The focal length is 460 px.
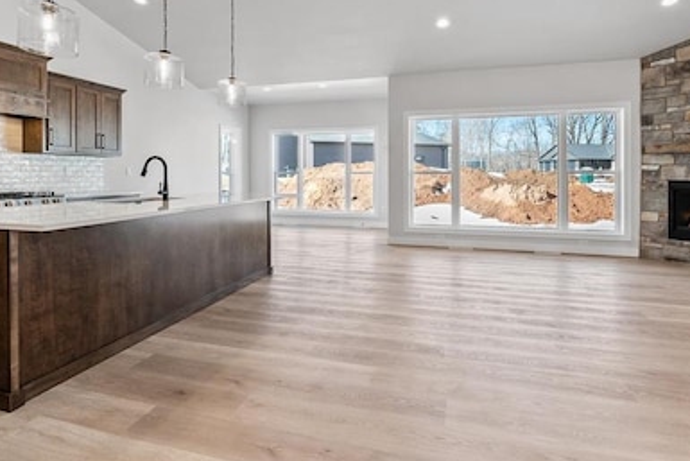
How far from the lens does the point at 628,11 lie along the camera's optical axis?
488 cm

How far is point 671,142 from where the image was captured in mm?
5779

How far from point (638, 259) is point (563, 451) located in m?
5.25

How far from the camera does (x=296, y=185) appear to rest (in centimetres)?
991

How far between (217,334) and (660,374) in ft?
8.82

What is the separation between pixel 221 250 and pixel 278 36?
10.6ft

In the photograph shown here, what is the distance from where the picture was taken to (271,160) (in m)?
9.92

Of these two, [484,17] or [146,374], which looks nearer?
[146,374]

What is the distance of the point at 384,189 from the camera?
935 cm

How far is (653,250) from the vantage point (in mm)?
6156

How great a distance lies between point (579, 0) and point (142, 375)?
5.34 meters

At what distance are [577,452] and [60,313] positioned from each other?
2517 millimetres

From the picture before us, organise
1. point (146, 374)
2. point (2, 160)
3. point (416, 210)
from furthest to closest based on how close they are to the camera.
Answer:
1. point (416, 210)
2. point (2, 160)
3. point (146, 374)

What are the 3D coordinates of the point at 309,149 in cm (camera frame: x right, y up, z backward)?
(-79, 181, -985)

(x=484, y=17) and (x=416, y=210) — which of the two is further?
(x=416, y=210)

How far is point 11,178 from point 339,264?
12.4ft

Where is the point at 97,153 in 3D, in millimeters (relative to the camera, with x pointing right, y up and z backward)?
(-3103, 992, -5657)

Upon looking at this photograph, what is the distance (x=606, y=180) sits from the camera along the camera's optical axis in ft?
21.0

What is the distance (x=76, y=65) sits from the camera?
5.46 m

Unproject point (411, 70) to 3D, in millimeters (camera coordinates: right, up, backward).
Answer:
(1011, 2462, -6776)

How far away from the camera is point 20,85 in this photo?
4.48m

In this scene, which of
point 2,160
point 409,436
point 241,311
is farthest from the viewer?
point 2,160
